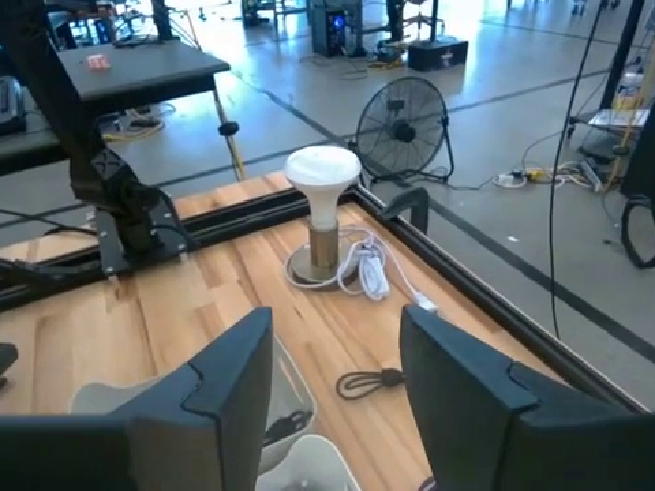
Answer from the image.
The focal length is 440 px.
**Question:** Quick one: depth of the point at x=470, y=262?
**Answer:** Depth: 1997 mm.

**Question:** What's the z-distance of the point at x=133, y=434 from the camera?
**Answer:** About 33 mm.

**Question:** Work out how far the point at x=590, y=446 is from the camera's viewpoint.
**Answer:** Around 50 mm.

